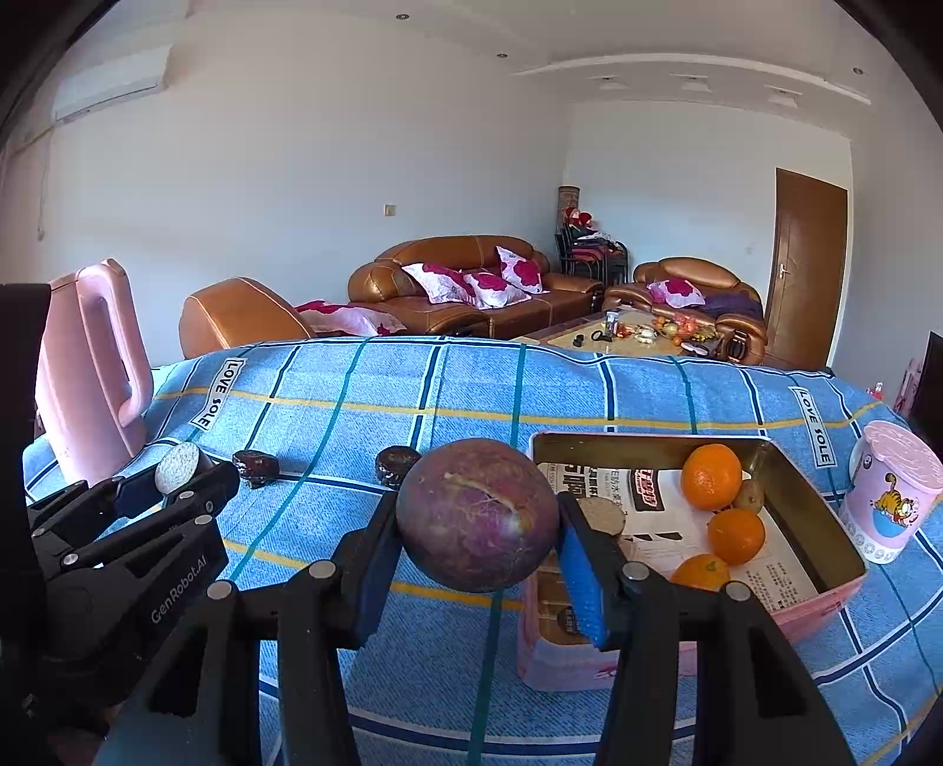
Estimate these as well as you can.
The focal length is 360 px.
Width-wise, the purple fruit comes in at 0.04 metres.
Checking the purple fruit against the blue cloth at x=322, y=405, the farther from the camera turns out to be the blue cloth.
